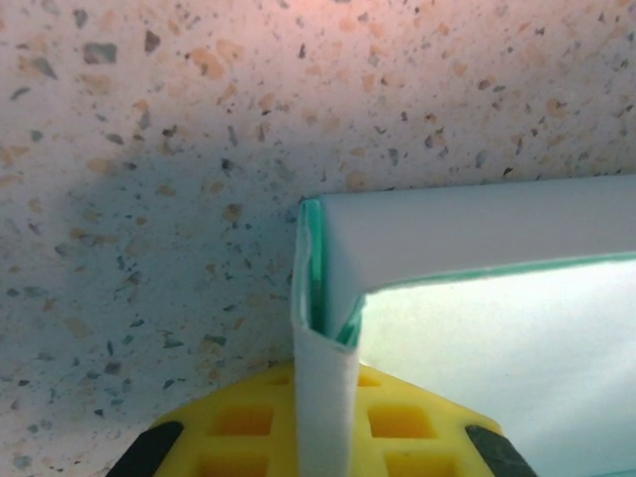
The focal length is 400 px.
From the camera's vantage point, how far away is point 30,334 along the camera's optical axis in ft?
0.237

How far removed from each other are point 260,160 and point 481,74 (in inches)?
1.82

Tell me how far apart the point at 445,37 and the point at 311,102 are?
0.091 ft

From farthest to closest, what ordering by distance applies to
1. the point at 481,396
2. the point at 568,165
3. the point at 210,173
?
1. the point at 481,396
2. the point at 568,165
3. the point at 210,173

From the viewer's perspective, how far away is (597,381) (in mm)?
121

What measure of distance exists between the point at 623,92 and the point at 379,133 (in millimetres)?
59

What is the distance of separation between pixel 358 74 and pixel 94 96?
0.044 meters

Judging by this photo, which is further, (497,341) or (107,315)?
(497,341)

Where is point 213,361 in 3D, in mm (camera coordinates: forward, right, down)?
(85, -23, 27)

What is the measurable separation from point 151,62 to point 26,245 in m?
0.037

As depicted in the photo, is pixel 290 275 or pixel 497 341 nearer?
pixel 290 275

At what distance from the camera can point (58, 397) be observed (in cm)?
7.9

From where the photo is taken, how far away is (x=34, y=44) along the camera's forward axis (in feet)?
0.184

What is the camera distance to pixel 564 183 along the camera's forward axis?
0.087m

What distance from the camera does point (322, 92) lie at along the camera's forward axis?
0.070 m

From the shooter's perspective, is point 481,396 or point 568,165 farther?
point 481,396

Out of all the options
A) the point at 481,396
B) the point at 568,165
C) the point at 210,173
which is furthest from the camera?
the point at 481,396

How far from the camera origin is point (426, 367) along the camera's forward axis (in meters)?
0.104

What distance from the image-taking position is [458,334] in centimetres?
10.0

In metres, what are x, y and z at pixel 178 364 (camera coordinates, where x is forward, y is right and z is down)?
(0.083, -0.030, 0.027)

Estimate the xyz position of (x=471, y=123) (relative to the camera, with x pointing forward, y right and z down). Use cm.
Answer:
(8.0, 3.1, -2.3)

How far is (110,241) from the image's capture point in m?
0.070
